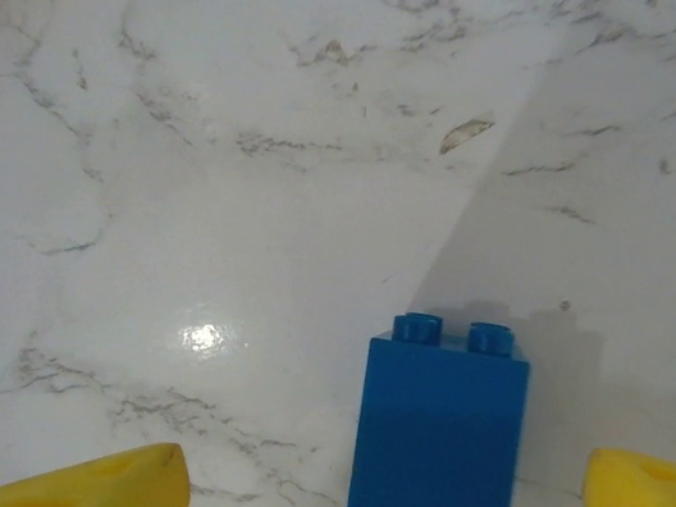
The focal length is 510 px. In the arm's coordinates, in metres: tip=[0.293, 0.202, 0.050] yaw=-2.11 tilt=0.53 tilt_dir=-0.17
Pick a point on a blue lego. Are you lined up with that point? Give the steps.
Blue lego: pixel (442, 402)
Going straight down, the gripper lands at: (393, 464)
Error right in the picture ≈ 0.010 m
Error up in the picture ≈ 0.012 m
Picture right, in the arm's axes = (cos(yaw), sin(yaw)) = (cos(-2.11), sin(-2.11)) = (-0.513, -0.858)
Picture up, in the arm's axes = (-sin(yaw), cos(yaw)) = (0.858, -0.513)
Move = error right × picture right + error up × picture up = 0.010 × (-0.513, -0.858) + 0.012 × (0.858, -0.513) = (0.005, -0.015) m
Goal = tip + move = (0.293, 0.202) + (0.005, -0.015) = (0.298, 0.187) m
Distance to move = √(0.005² + (-0.015)²) = 0.016 m
Lined up (within 0.02 m)? 0.016 < 0.02, so yes
